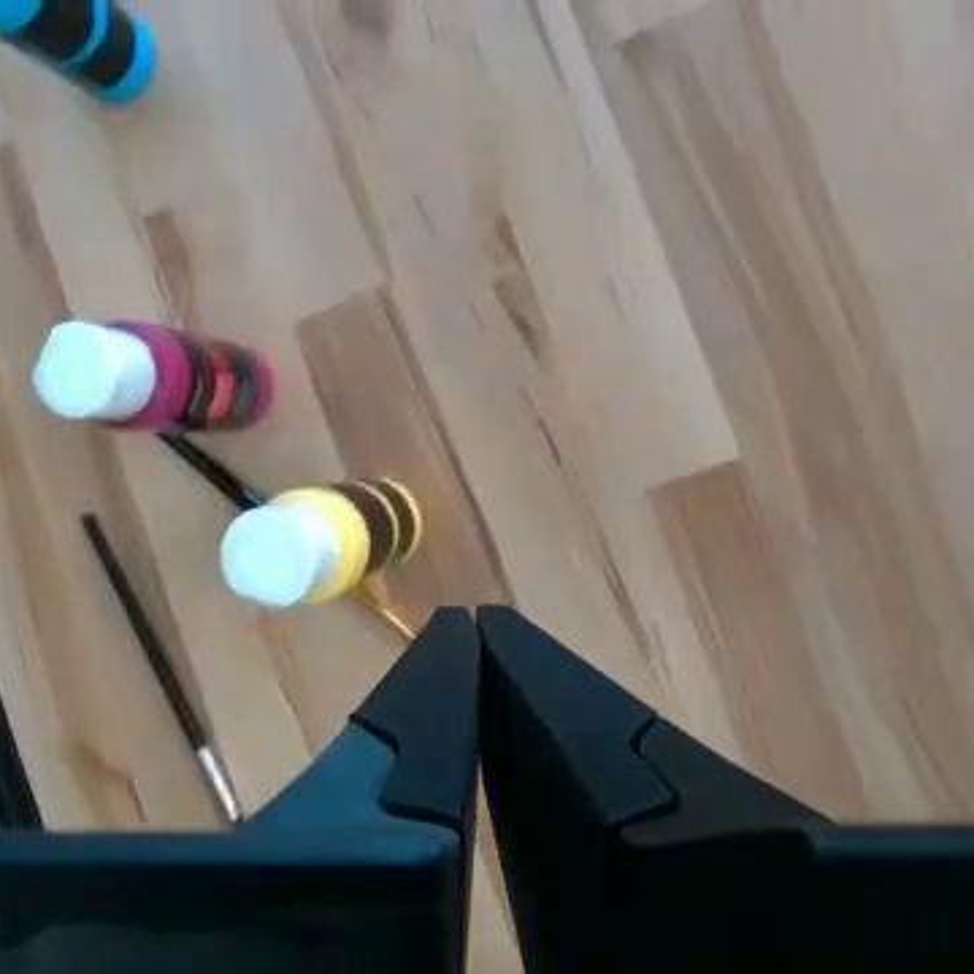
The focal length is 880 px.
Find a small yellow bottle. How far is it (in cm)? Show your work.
Pixel: (317, 539)
Edge pixels: (313, 489), (330, 599)
Span in pixels = √((330 − 313)² + (599 − 489)²) = 111 px
Real span ≈ 3.1 cm
Depth = focal length × real span ÷ span in pixels = 880 × 3.1 ÷ 111 = 24.6 cm
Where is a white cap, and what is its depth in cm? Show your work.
Pixel: (96, 374)
Edge pixels: (36, 368), (155, 375)
Span in pixels = √((155 − 36)² + (375 − 368)²) = 119 px
Real span ≈ 3.2 cm
Depth = focal length × real span ÷ span in pixels = 880 × 3.2 ÷ 119 = 23.7 cm
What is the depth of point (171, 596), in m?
0.35
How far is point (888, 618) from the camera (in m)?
0.28
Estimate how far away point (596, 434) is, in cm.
30.2
